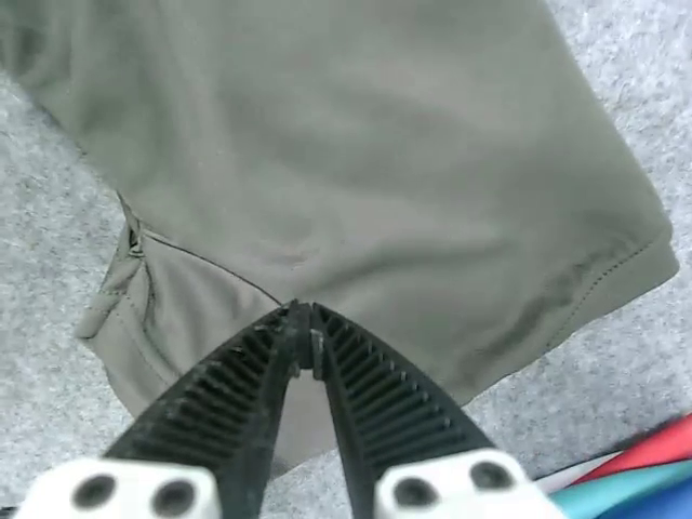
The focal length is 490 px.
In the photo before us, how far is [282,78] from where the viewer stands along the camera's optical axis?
0.172 metres

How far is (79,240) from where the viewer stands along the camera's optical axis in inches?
7.44

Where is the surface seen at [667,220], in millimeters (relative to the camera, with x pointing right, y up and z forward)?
(129, 13, 194)

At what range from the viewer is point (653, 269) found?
20.0 centimetres

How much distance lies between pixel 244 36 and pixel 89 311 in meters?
0.124

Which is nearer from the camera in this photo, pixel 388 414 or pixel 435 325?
pixel 388 414

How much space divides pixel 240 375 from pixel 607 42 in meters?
0.168

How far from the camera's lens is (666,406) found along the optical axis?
0.233m

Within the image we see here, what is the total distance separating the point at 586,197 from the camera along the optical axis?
19.1 centimetres

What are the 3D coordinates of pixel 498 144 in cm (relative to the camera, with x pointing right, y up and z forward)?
(5.9, 4.0, 18.2)

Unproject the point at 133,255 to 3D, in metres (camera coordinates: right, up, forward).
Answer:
(-0.081, -0.001, 0.192)

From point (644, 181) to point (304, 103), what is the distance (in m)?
0.133

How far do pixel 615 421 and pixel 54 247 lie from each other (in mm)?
258

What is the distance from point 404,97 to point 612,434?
0.619 ft

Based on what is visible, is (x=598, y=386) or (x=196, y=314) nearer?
(x=196, y=314)

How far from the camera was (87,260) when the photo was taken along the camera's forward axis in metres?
0.192

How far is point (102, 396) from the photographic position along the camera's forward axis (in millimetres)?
214

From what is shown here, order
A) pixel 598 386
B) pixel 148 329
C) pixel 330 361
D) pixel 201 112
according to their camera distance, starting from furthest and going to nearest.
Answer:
pixel 598 386 > pixel 148 329 > pixel 201 112 > pixel 330 361

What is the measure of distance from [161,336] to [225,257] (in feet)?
0.141

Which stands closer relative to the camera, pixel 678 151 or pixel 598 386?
pixel 678 151

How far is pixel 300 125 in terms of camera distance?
0.177 metres

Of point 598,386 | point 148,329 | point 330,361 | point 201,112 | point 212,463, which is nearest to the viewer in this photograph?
point 212,463

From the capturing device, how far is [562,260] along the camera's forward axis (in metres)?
0.198
